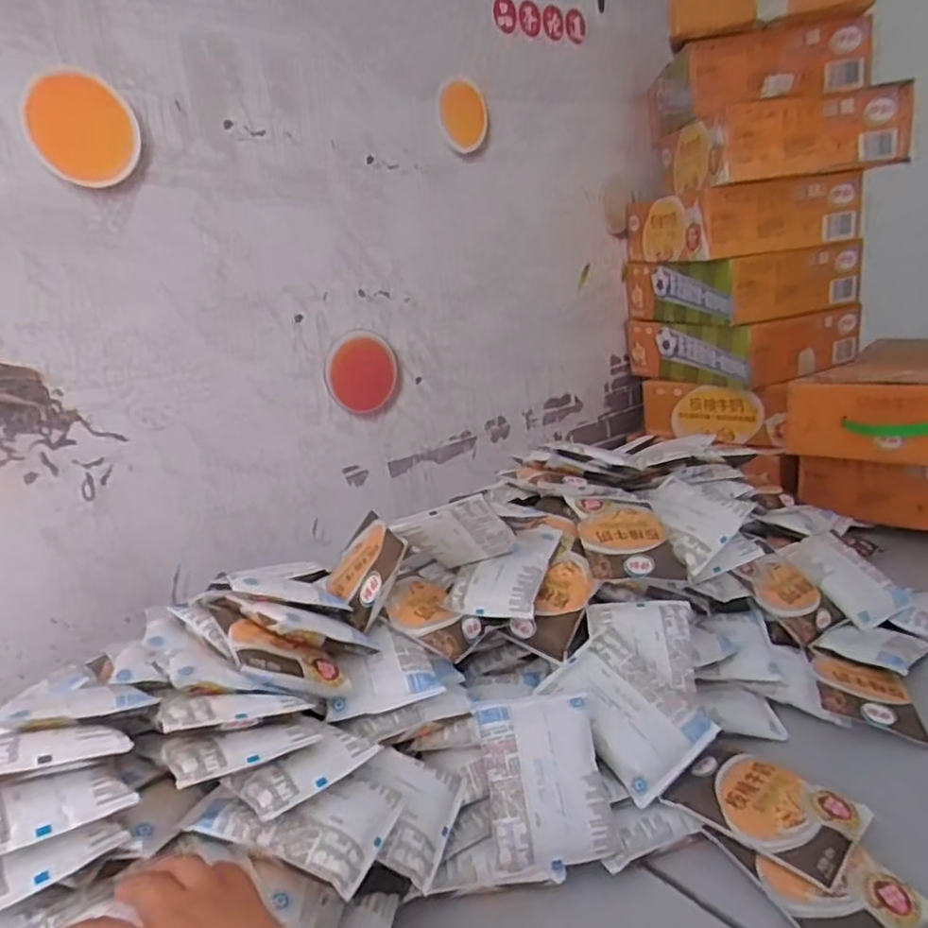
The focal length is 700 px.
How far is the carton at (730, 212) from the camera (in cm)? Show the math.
Endpoints: (626, 235), (862, 205)
True size ≈ 42.8 cm
Size in the image = √((862 − 626)² + (235 − 205)²) = 238 px
Depth = focal length × true size ÷ size in the image = 700 × 42.8 ÷ 238 = 125.9 cm
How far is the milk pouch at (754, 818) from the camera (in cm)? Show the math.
Endpoints: (690, 768), (851, 853)
True size ≈ 14.6 cm
Size in the image = √((851 − 690)² + (853 − 768)²) = 182 px
Depth = focal length × true size ÷ size in the image = 700 × 14.6 ÷ 182 = 56.2 cm
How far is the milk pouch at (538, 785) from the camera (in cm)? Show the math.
Endpoints: (533, 695), (563, 866)
True size ≈ 13.9 cm
Size in the image = √((563 − 533)² + (866 − 695)²) = 174 px
Depth = focal length × true size ÷ size in the image = 700 × 13.9 ÷ 174 = 55.9 cm
